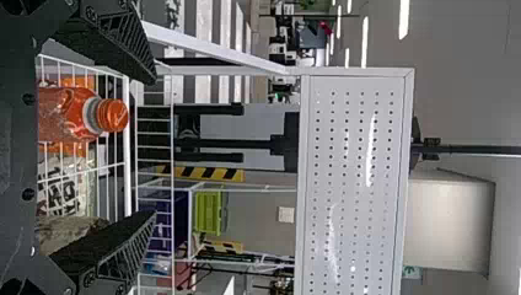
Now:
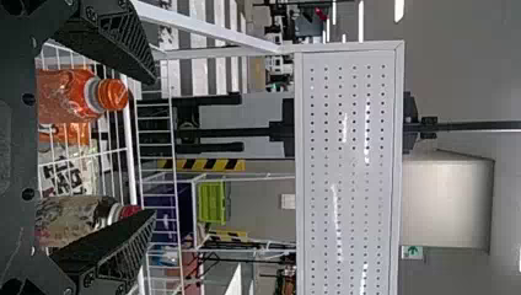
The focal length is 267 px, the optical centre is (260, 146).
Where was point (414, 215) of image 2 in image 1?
[413, 235]
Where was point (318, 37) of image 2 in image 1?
[322, 49]
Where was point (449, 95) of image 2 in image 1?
[450, 115]
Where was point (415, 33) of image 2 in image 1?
[419, 52]
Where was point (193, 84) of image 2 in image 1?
[196, 91]
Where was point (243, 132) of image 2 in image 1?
[244, 143]
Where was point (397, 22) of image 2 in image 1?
[401, 40]
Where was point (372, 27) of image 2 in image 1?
[376, 43]
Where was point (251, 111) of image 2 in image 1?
[252, 123]
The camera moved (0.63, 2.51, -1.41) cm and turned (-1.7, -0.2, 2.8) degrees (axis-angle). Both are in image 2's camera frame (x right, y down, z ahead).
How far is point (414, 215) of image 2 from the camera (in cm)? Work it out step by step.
In image 1: (413, 235)
Lens distortion: small
Corrected for the turn = (413, 235) rotated by (1.7, 0.2, -2.8) degrees = (417, 219)
Parallax in y = 219 - 215 = 4 px, too small to triangulate
Depth ≈ 205.9 cm
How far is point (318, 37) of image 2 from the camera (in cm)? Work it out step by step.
In image 1: (322, 49)
Lens distortion: small
Corrected for the turn = (322, 49) rotated by (1.7, 0.2, -2.8) degrees = (319, 37)
Parallax in x = 319 - 318 = 1 px, too small to triangulate
Depth ≈ 726.1 cm
